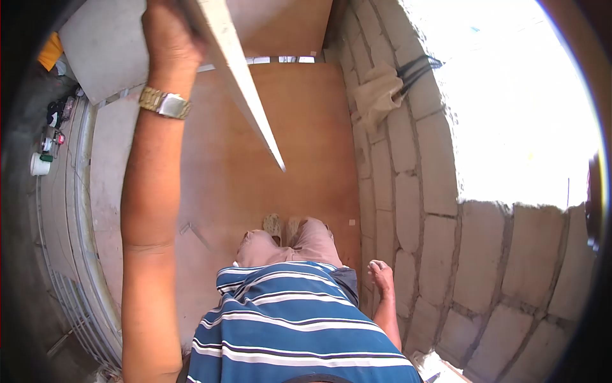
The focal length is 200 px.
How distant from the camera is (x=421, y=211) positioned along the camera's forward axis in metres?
0.771

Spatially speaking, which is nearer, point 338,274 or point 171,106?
point 171,106

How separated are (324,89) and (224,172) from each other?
954mm

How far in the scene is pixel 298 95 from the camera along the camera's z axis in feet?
4.299

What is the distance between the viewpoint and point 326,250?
0.655m

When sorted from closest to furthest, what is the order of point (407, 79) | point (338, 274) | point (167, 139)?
point (167, 139) → point (338, 274) → point (407, 79)

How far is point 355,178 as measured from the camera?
140.6 cm

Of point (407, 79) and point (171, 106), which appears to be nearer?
point (171, 106)

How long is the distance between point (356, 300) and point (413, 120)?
2.563ft

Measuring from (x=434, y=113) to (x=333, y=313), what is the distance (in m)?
0.796

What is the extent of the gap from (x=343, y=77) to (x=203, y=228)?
1.580 meters

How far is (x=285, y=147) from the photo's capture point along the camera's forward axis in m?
1.354

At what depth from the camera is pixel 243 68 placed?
0.179m

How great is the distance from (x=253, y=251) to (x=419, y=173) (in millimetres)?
772

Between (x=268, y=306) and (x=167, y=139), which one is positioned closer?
(x=167, y=139)

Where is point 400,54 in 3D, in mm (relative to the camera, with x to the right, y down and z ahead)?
(493, -740, 690)

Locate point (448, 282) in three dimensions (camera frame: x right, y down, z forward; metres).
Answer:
(0.589, 0.328, 0.580)

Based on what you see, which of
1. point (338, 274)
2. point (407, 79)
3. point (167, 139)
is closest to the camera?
point (167, 139)

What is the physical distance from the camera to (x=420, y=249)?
2.577ft

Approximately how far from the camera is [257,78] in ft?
4.070

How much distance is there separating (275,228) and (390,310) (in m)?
0.926

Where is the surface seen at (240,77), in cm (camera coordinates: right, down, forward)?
(-7.3, -14.6, 19.1)

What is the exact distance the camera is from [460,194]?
54.2cm
